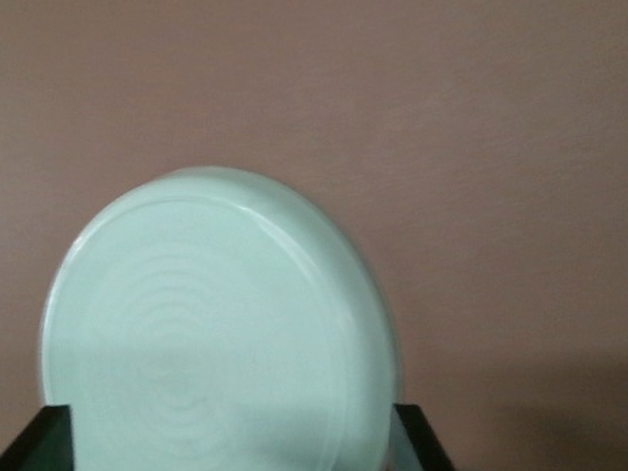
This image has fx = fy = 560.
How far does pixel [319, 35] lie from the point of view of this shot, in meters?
0.233 meters
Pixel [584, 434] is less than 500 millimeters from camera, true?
Yes
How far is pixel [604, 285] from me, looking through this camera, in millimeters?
197 millimeters
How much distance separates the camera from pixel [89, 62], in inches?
11.0 inches
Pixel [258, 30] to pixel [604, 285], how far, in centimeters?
17.1 centimeters
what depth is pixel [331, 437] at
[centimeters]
21.3 centimeters
